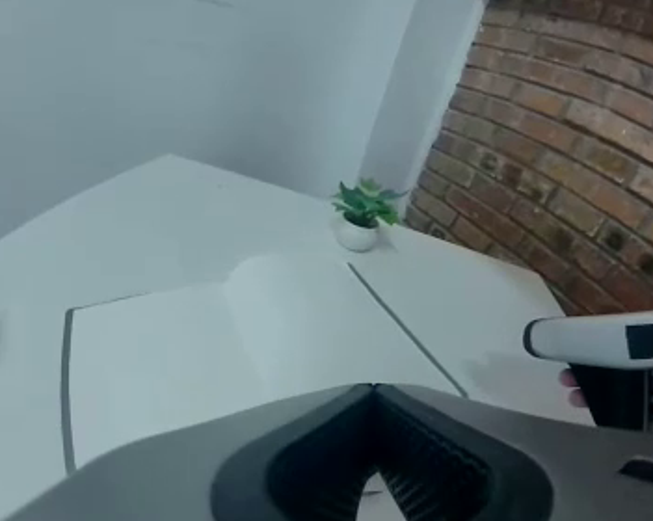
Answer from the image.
**What distance separates the surface at <237, 181> from the camera, in inches?**
About 19.5 in.

**Find the distance between the surface at <363, 240> and the camera. (in inches)**
About 14.9 in.

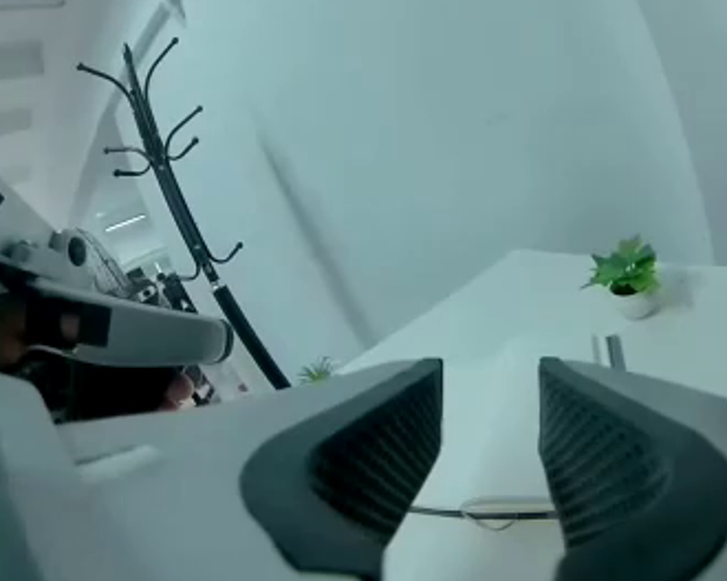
**What distance separates the surface at <338, 333> from the camera, in inches?**
About 56.4 in.

**Find the distance between the surface at <604, 84> and the camera. (in inches)**
About 19.3 in.

